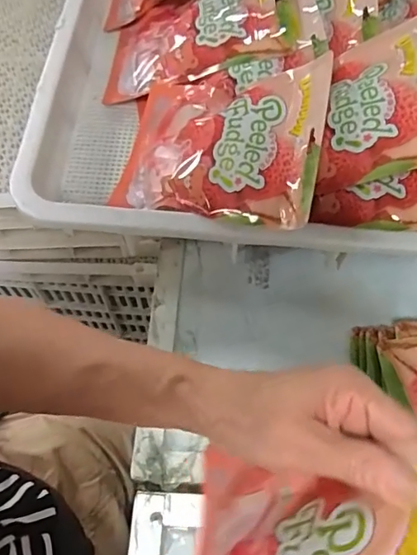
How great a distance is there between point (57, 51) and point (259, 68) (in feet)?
0.752

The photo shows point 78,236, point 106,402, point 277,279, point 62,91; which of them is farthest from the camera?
point 78,236

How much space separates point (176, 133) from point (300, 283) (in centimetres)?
19.1

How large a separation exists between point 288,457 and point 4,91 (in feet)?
2.251

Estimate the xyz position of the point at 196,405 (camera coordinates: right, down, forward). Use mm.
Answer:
(-7, 68, 257)

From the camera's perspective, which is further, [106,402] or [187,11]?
[187,11]

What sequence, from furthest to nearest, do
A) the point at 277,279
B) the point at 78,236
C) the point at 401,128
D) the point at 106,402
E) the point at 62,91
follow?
the point at 78,236 > the point at 62,91 > the point at 277,279 > the point at 401,128 > the point at 106,402

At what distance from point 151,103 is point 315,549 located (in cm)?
46.9

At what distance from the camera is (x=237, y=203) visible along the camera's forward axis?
1.416 ft

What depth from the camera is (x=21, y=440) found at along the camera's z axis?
511 millimetres

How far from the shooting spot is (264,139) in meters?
0.438

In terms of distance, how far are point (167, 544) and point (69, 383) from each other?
0.610 ft

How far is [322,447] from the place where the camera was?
0.724 feet

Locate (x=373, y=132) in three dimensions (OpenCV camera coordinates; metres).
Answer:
(0.138, -0.121, 0.412)

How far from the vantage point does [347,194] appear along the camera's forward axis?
17.14 inches

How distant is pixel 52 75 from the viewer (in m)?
0.536

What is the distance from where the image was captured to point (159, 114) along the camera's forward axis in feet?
1.745

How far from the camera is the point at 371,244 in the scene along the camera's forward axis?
43.4 centimetres

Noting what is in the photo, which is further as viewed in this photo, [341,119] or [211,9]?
[211,9]

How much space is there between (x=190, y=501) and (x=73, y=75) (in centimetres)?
46.7

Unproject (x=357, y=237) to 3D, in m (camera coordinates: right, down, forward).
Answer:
(0.133, -0.035, 0.433)

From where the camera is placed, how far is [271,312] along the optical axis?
482mm

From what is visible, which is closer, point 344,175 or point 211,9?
point 344,175
